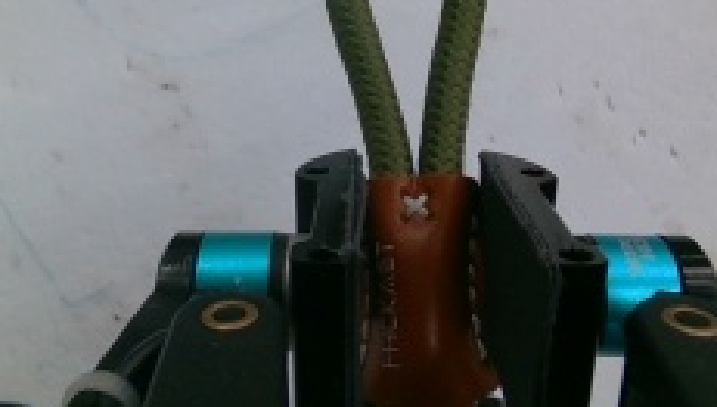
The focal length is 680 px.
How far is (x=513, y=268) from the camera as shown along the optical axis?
0.09 metres

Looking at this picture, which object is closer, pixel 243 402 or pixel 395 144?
pixel 243 402

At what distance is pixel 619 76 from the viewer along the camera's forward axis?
26.7 cm

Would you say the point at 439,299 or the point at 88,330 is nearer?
the point at 439,299

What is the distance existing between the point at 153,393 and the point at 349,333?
0.03 metres

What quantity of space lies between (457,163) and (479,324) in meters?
0.02

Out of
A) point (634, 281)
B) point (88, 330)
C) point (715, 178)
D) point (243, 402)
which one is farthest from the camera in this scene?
point (715, 178)

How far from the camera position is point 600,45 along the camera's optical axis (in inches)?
10.67

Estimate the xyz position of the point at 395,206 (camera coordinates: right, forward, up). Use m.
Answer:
(0.005, 0.096, 0.000)

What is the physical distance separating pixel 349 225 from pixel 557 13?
22.2cm

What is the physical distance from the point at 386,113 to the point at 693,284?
46 millimetres

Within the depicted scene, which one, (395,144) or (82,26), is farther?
(82,26)

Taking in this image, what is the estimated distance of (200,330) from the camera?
6.9cm

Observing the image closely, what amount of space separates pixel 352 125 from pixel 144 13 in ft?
0.27

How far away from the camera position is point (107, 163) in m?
0.21

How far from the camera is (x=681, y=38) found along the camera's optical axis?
0.28 meters

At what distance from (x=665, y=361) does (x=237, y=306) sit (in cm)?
4.3

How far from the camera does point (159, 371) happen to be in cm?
6.3

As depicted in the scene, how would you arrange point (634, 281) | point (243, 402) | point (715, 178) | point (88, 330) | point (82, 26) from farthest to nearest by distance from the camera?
point (715, 178)
point (82, 26)
point (88, 330)
point (634, 281)
point (243, 402)

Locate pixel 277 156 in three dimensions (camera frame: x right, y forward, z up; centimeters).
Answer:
(-2.6, 22.1, 1.5)

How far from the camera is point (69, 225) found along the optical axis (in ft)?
0.65

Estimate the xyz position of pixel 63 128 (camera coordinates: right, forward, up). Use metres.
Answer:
(-0.092, 0.208, 0.023)

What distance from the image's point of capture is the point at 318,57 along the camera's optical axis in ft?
0.78
